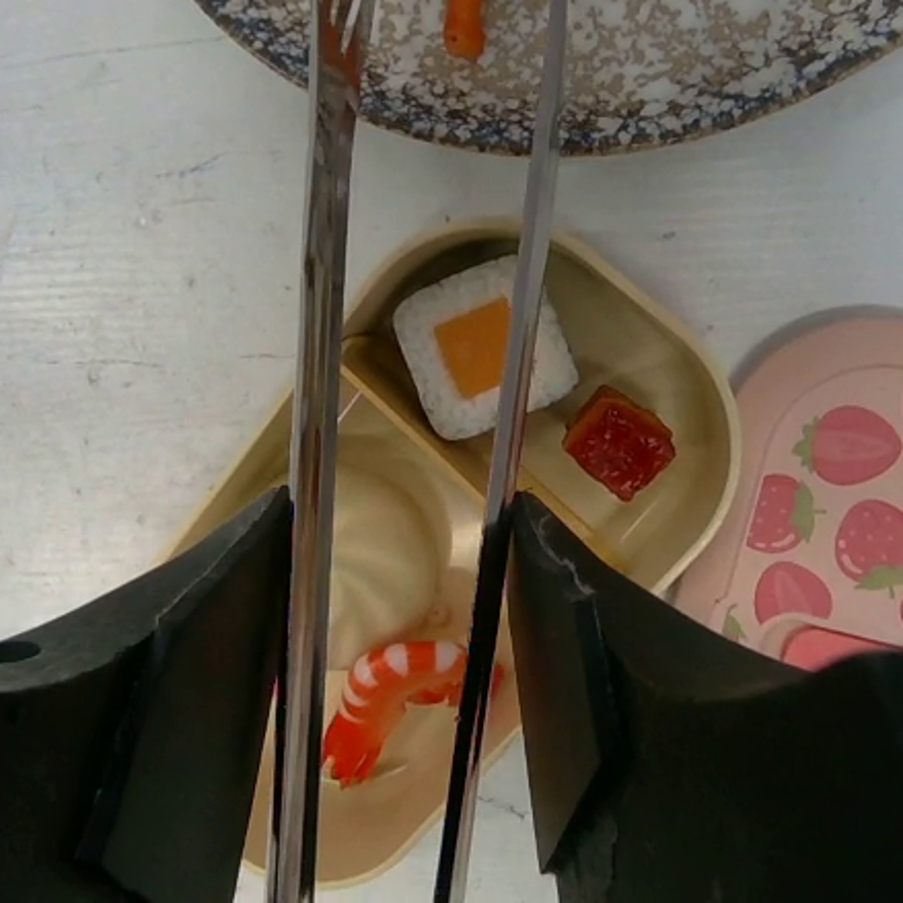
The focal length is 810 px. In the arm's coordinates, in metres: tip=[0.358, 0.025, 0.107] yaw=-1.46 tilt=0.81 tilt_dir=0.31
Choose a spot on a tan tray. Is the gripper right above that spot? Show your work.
Tan tray: at (632, 346)
Where the gripper would land: (454, 467)
Error right in the image: about 0.043 m
Error up in the image: about 0.030 m
Image right, in the arm's axes = (cos(yaw), sin(yaw)) = (cos(-1.46), sin(-1.46)) = (0.111, -0.994)
Image up, in the arm's axes = (-sin(yaw), cos(yaw)) = (0.994, 0.111)
Move = error right * image right + error up * image up = 0.043 * (0.111, -0.994) + 0.030 * (0.994, 0.111) = (0.035, -0.039) m
Goal = tip + move = (0.358, 0.025) + (0.035, -0.039) = (0.393, -0.014) m
Distance to move = sqrt(0.035^2 + (-0.039)^2) = 0.052 m
Lined up (within 0.02 m)? 0.052 >= 0.02, so no
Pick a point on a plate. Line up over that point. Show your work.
Plate: at (718, 19)
Where the gripper would land: (454, 467)
Error right in the image: about 0.062 m
Error up in the image: about 0.113 m
Image right, in the arm's axes = (cos(yaw), sin(yaw)) = (cos(-1.46), sin(-1.46)) = (0.111, -0.994)
Image up, in the arm's axes = (-sin(yaw), cos(yaw)) = (0.994, 0.111)
Move = error right * image right + error up * image up = 0.062 * (0.111, -0.994) + 0.113 * (0.994, 0.111) = (0.119, -0.049) m
Goal = tip + move = (0.358, 0.025) + (0.119, -0.049) = (0.477, -0.024) m
Distance to move = sqrt(0.119^2 + (-0.049)^2) = 0.129 m
Lined up already (within 0.02 m)? 0.129 >= 0.02, so no
